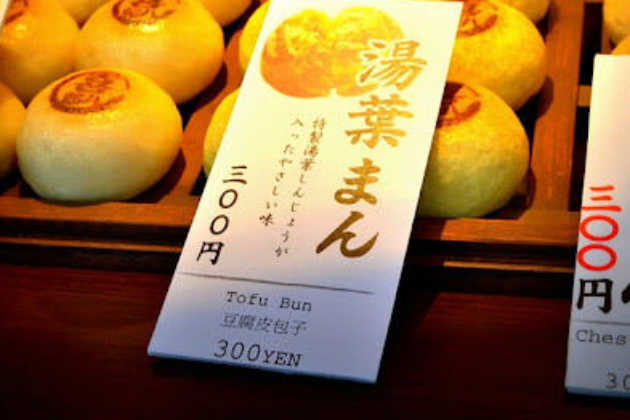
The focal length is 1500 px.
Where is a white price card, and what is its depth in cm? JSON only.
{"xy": [313, 188], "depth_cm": 65.7}
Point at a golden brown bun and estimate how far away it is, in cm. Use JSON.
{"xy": [98, 137], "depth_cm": 71.0}
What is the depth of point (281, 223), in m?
0.65
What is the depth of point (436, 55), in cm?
68.8
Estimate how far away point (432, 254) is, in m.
0.66
